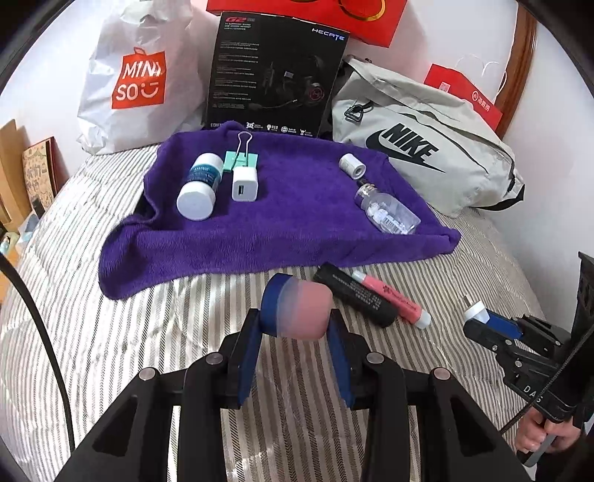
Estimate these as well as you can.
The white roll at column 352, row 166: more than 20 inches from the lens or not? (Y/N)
N.
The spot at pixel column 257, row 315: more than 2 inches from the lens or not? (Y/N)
Y.
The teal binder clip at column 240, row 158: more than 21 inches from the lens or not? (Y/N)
N.
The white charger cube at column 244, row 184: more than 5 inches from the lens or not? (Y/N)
Y.
